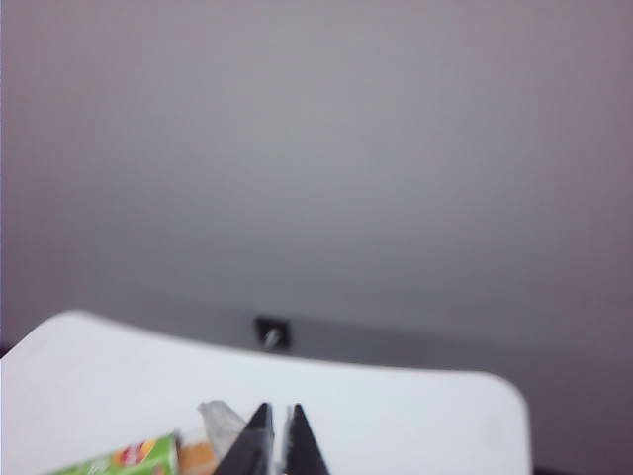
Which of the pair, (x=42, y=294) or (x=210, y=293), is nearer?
(x=210, y=293)

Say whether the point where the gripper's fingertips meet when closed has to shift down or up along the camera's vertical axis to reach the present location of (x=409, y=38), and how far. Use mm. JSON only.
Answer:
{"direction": "up", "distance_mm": 332}

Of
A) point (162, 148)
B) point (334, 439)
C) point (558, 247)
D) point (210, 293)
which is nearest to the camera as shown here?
point (334, 439)

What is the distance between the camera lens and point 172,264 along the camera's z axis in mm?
1115

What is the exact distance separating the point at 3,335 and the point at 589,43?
1.875 m

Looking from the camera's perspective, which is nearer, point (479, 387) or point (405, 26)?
point (479, 387)

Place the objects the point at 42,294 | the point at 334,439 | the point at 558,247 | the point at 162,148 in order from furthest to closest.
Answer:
1. the point at 42,294
2. the point at 162,148
3. the point at 558,247
4. the point at 334,439

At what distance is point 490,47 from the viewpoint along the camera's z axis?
0.647 meters

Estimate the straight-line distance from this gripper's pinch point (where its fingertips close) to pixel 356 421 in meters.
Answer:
0.474

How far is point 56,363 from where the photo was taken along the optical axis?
0.653 meters

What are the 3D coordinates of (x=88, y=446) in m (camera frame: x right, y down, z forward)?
(-0.275, 0.248, 0.531)

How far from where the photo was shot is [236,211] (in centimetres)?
96.0

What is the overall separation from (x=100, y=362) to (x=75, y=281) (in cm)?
73.9

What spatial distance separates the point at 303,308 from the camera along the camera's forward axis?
1.056 metres

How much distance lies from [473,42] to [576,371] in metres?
0.685

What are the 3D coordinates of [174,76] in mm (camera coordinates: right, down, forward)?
(-273, -294, 834)

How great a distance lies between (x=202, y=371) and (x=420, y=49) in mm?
563

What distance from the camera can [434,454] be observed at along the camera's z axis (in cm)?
48.6

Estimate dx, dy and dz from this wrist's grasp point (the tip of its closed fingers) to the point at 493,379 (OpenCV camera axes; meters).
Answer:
(0.219, 0.139, 0.460)

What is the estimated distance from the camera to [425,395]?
0.550 metres

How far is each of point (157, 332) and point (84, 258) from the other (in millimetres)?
281

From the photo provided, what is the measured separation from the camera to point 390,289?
0.945 meters

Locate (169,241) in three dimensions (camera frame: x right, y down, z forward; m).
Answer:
(-0.364, 0.014, 1.076)

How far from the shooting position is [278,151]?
2.787 ft

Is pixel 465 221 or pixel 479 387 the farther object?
pixel 465 221

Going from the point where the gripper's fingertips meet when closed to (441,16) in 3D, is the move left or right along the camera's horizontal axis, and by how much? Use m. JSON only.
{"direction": "right", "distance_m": 0.179}

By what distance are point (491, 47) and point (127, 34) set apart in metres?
0.626
